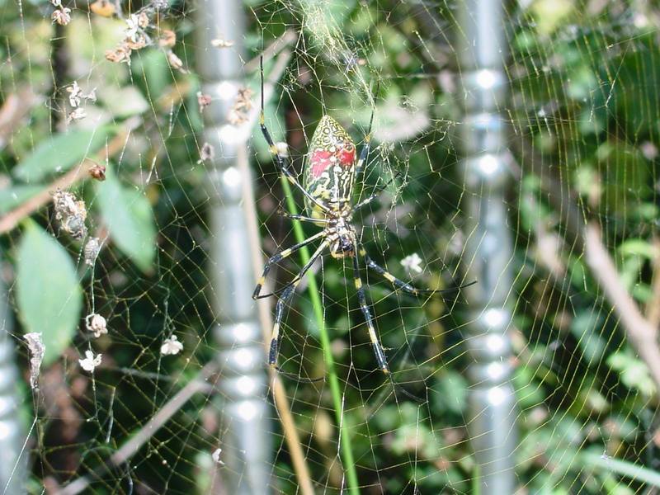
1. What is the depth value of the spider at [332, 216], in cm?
18 centimeters.
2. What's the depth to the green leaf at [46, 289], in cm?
17 centimeters.
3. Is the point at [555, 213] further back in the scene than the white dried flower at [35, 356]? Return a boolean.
True
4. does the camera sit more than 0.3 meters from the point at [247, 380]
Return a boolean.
False
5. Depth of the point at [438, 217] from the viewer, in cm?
20 centimeters.
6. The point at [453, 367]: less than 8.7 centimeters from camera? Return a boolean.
False
